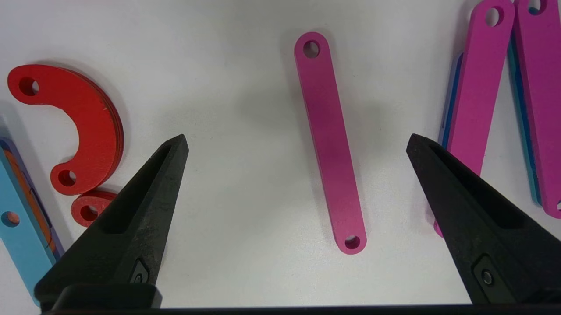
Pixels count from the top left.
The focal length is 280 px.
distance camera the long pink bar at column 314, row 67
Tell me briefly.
Roughly 14.5 centimeters.
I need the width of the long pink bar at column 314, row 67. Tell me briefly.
I'd say 1.8 centimeters.
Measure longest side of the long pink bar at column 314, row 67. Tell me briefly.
I'd guess 12.6 centimeters.
